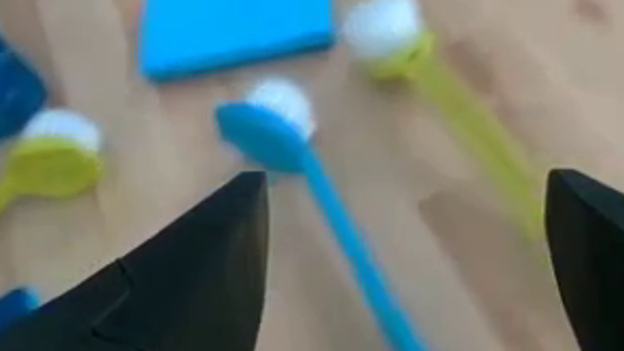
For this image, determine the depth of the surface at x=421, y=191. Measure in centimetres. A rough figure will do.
~31 cm.
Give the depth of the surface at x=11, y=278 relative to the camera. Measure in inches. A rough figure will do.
~14 in.
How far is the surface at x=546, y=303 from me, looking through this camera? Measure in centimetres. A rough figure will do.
~28 cm.
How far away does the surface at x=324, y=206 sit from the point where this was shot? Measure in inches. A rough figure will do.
~12 in.
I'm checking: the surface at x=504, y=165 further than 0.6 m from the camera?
No.
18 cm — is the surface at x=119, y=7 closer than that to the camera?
No.
